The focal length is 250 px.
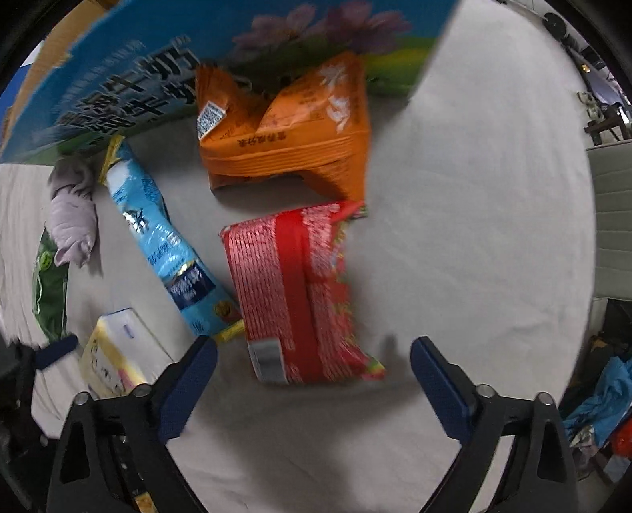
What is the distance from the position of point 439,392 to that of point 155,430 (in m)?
0.097

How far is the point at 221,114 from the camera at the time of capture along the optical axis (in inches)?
3.53

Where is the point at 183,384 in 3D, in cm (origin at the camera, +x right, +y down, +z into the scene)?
(-5.0, 4.8, 7.4)

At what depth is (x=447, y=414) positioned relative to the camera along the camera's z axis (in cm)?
6.4

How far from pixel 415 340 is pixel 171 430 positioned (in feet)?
0.345

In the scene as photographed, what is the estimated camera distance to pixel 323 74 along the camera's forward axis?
84 mm

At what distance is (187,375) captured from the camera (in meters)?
0.079

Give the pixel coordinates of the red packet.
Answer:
(298, 293)

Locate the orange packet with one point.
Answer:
(286, 133)

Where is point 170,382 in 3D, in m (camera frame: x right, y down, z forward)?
(-0.053, 0.045, 0.070)

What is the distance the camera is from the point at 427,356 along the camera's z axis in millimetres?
88

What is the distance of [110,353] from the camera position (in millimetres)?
130

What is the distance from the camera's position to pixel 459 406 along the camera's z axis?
0.056 metres

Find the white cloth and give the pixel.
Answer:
(475, 237)

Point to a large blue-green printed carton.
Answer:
[154, 69]

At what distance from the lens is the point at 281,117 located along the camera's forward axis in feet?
0.282
